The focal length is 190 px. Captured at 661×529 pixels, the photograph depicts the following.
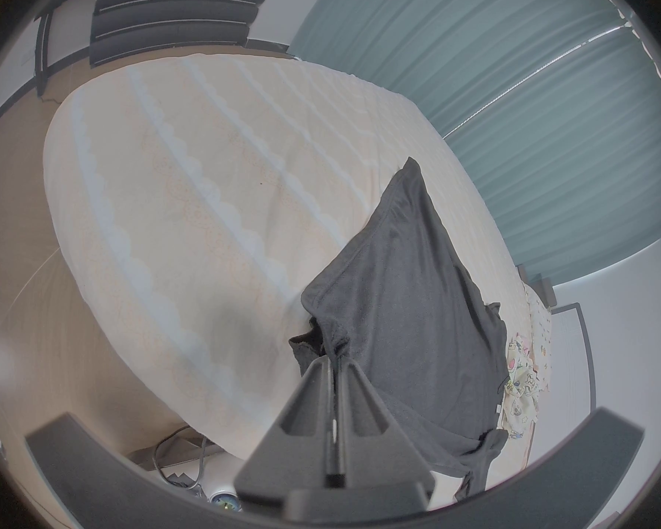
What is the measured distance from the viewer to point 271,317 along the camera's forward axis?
132 mm

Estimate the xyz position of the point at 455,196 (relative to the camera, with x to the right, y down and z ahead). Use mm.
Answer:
(398, -216, 524)

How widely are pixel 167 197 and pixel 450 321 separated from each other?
1.165ft

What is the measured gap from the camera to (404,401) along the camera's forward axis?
0.16 m

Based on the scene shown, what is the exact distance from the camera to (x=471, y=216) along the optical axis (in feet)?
1.86

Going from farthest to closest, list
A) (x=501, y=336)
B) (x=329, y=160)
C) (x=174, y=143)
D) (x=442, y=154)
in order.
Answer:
(x=442, y=154) > (x=501, y=336) > (x=329, y=160) > (x=174, y=143)

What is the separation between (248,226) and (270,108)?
187 mm

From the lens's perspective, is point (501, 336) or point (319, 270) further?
point (501, 336)

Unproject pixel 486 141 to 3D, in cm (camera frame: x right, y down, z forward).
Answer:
(110.6, -87.2, 97.7)

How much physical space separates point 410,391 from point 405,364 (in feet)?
0.10

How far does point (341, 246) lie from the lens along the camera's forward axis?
0.618 ft

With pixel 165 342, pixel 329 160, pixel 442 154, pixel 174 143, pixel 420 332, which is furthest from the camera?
pixel 442 154

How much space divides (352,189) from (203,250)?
0.18 meters

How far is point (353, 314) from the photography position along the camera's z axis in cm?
16.1

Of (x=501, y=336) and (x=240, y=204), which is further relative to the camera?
(x=501, y=336)

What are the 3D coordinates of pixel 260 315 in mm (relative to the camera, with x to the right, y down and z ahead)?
(-49, 36, 128)

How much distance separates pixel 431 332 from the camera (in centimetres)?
21.6

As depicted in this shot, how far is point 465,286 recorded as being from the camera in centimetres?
30.3

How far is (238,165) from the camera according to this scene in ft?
0.51

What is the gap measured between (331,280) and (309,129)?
21.3 cm

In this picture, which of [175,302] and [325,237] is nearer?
[175,302]

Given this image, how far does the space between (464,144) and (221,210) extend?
165.2 cm

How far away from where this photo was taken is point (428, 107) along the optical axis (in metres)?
1.07
